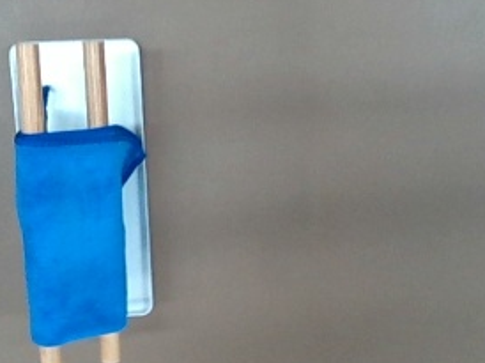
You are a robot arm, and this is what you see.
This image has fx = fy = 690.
> Depth of the towel from the viewer?
47.2 centimeters
> How long is the towel in actual size?
15.1 centimeters
> Could you tell me the width of the towel?
7.4 centimeters
